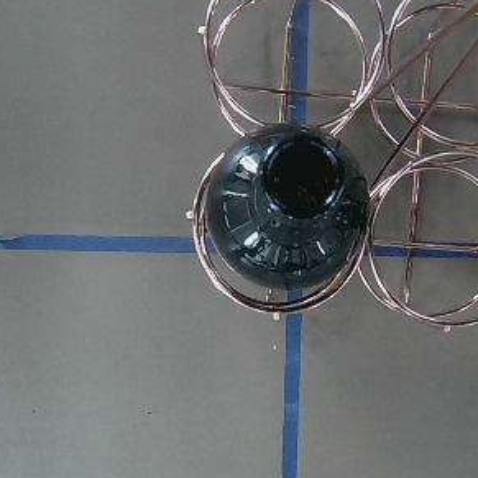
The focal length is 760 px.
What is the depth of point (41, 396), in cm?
49.3
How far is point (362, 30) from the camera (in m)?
0.47
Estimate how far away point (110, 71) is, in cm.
47.1
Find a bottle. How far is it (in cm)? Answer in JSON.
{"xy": [286, 188], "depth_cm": 23.1}
